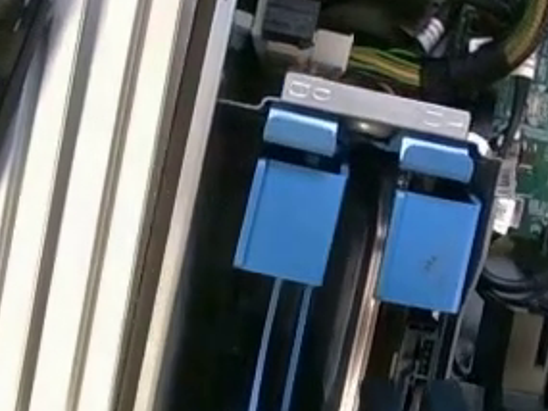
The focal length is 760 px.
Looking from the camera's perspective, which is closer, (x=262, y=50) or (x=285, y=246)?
(x=285, y=246)

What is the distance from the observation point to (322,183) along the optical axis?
17.6cm

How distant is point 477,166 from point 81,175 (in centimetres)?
21.0

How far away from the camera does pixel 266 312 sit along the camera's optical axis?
0.207 m

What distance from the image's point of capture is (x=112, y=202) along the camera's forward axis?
0.340 metres

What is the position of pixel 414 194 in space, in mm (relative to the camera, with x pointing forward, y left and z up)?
(175, -33, 3)

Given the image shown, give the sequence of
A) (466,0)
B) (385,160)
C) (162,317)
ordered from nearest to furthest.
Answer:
(162,317)
(385,160)
(466,0)

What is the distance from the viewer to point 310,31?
18.9cm

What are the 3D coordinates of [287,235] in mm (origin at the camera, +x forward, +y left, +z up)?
(176, -3, -7)

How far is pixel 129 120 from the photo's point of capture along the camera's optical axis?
337mm

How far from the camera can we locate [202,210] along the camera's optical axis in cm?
17.5

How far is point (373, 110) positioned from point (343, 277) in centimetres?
4.9

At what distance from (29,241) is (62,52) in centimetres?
8.3

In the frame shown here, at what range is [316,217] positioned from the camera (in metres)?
0.176

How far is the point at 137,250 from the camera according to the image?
339 mm

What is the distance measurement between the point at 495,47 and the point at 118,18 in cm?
17.1

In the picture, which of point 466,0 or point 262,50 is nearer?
point 262,50
